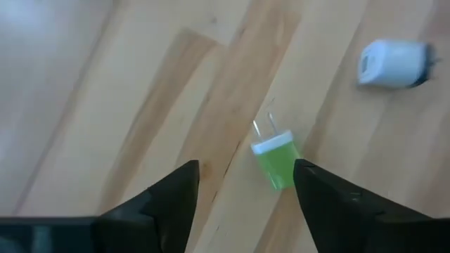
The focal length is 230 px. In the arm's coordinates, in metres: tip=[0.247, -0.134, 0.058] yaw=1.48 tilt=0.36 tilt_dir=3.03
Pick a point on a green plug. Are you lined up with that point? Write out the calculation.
Green plug: pixel (276, 161)
Where the gripper would land: (239, 153)
Gap right in the picture ~ 0.023 m
Gap up in the picture ~ -0.003 m
Picture right, in the arm's axes = (cos(yaw), sin(yaw)) = (cos(1.48), sin(1.48)) = (0.091, 0.996)
Picture up, in the arm's axes = (-sin(yaw), cos(yaw)) = (-0.996, 0.091)
Move = gap right * picture right + gap up * picture up = 0.023 * (0.091, 0.996) + (-0.003) * (-0.996, 0.091) = (0.005, 0.023) m
New position = tip + move = (0.247, -0.134) + (0.005, 0.023) = (0.252, -0.111) m
Length of the move = sqrt(0.005**2 + 0.023**2) = 0.024 m
Lined up (within 0.02 m)? 0.024 >= 0.02, so no
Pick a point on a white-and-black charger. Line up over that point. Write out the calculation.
White-and-black charger: pixel (394, 62)
Where the gripper would land: (239, 153)
Gap right in the picture ~ 0.104 m
Gap up in the picture ~ 0.064 m
Picture right, in the arm's axes = (cos(yaw), sin(yaw)) = (cos(1.48), sin(1.48)) = (0.091, 0.996)
Picture up, in the arm's axes = (-sin(yaw), cos(yaw)) = (-0.996, 0.091)
Move = gap right * picture right + gap up * picture up = 0.104 * (0.091, 0.996) + 0.064 * (-0.996, 0.091) = (-0.054, 0.109) m
New position = tip + move = (0.247, -0.134) + (-0.054, 0.109) = (0.193, -0.025) m
Length of the move = sqrt((-0.054)**2 + 0.109**2) = 0.122 m
Lined up to begin with (within 0.02 m)? 0.122 >= 0.02, so no
